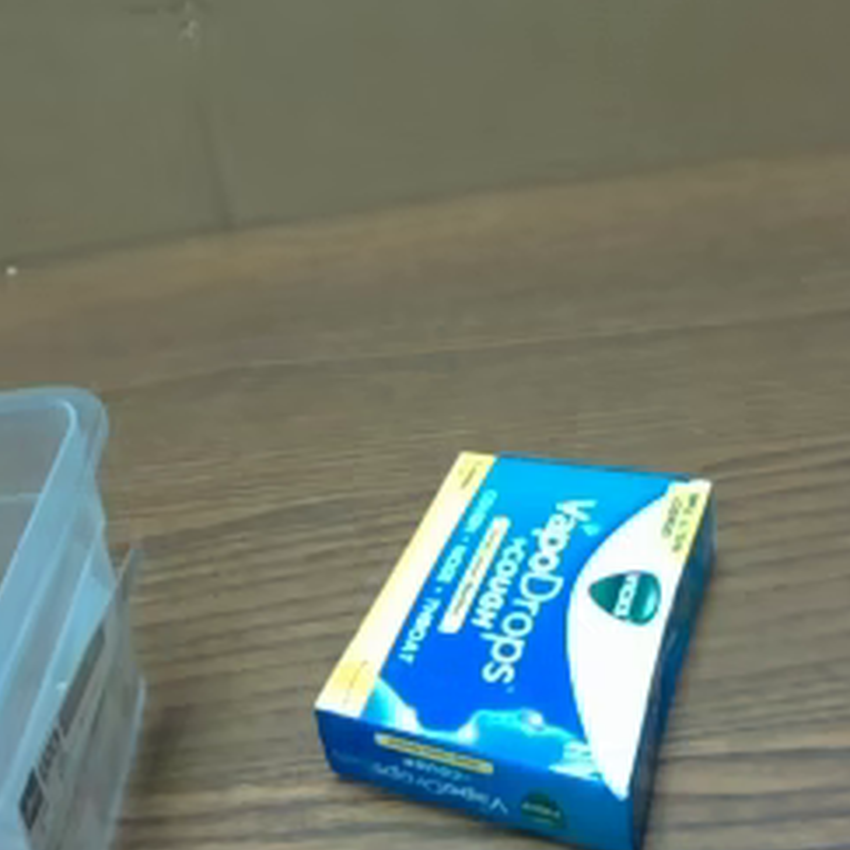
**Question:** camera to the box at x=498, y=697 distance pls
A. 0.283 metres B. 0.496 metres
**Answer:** A

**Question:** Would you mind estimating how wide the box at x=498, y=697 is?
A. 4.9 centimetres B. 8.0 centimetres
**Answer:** B

